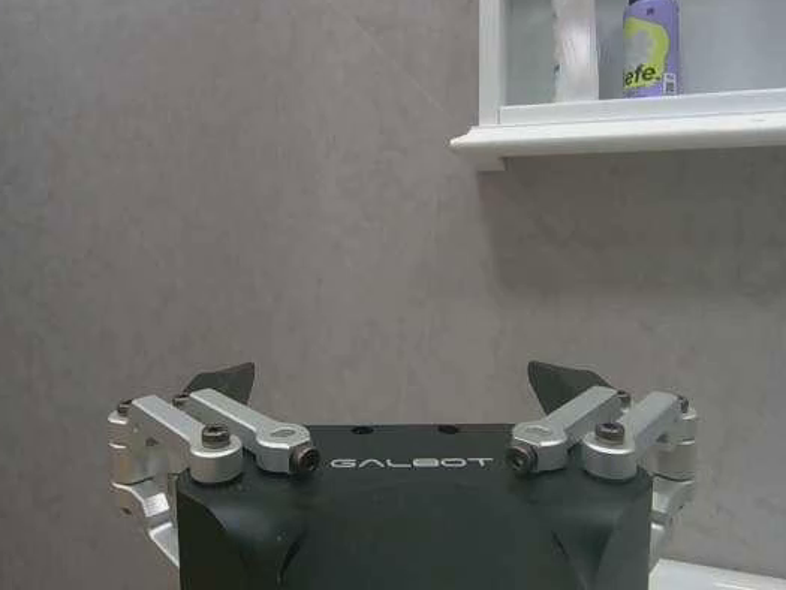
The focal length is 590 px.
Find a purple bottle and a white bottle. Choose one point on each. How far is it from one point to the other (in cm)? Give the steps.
Purple bottle: at (650, 32), depth ~ 49.2 cm
White bottle: at (572, 26), depth ~ 50.8 cm
Gap across the image ~ 6.1 cm
Depth gap = 50.8 - 49.2 = 1.6 cm
Straight-line distance = sqrt(gap across the image**2 + depth gap**2) = sqrt(6.1**2 + 1.6**2) = 6.3 cm
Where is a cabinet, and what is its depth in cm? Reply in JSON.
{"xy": [629, 135], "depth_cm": 45.2}
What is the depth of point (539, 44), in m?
0.582
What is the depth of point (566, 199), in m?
0.574
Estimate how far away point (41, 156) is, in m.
0.810
